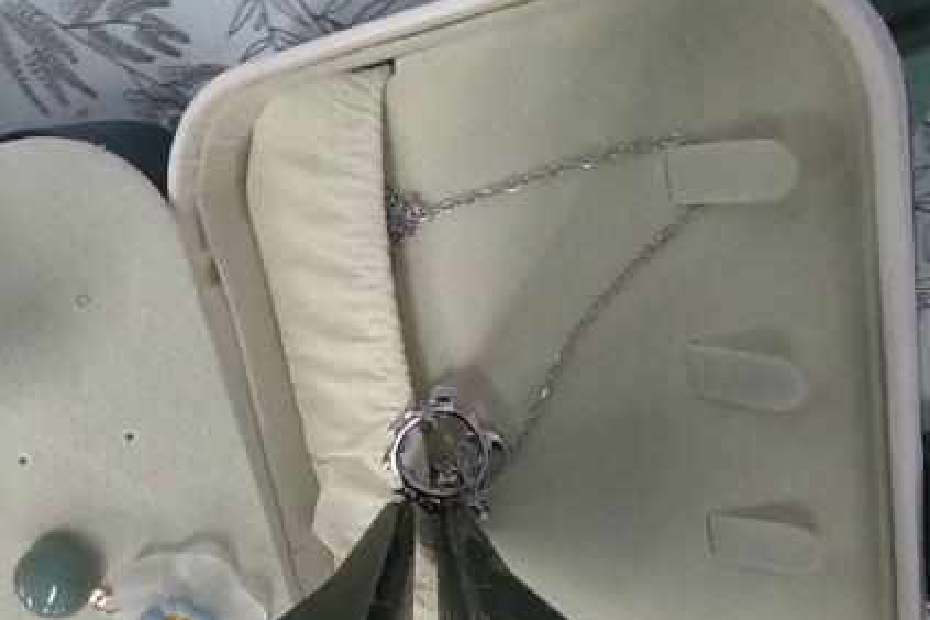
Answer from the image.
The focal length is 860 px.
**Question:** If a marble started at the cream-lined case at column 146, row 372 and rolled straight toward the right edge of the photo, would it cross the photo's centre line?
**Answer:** Yes

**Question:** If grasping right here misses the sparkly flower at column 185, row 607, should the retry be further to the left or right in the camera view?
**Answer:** Left

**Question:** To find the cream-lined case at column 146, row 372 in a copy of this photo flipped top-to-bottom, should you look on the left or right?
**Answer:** Left

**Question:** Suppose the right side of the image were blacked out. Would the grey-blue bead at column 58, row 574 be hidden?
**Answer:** No

